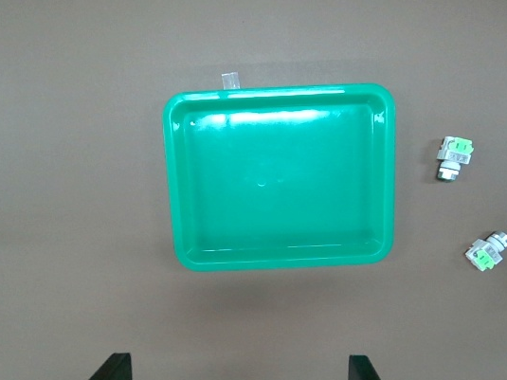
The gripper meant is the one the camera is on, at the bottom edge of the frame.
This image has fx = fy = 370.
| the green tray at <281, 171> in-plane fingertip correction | Right by 0.037m, up by 0.107m. |
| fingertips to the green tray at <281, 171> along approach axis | 0.421m. |
